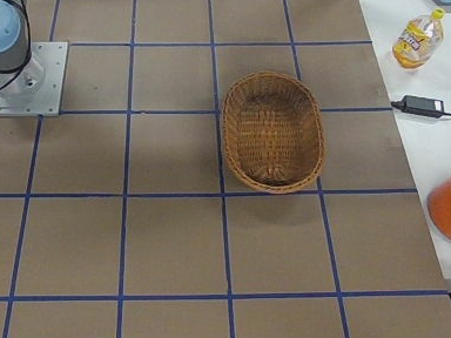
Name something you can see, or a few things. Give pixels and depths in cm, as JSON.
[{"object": "black power adapter", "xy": [429, 106], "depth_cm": 125.4}, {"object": "orange juice bottle", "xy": [419, 40], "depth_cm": 126.2}]
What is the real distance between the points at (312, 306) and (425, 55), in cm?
86.2
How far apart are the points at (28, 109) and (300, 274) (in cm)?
80.1
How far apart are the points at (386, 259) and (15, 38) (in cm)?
100.5
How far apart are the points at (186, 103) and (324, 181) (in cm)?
41.1
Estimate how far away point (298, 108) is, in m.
1.149
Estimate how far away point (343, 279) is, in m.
0.957
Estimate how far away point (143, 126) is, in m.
1.159
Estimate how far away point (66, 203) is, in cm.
105.4
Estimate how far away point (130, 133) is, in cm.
114.8
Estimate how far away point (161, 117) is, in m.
1.172
